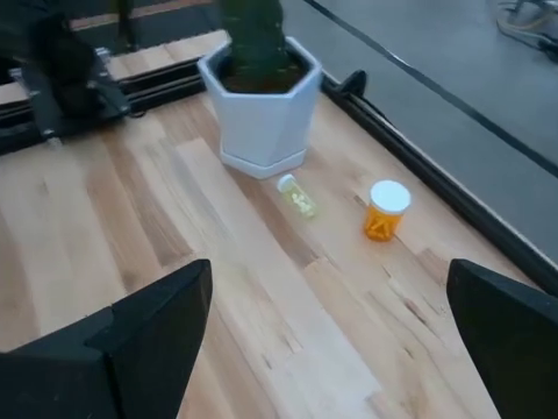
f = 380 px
[request] Would it be wrong to say the gripper is to the left of the orange bottle seen at (x=387, y=210) in the wrist camera image?
[reply] no
[request] Are both of these false from the camera's view: 'the orange bottle seen at (x=387, y=210) is right of the gripper' and 'the gripper is left of the orange bottle seen at (x=387, y=210)'?
[reply] no
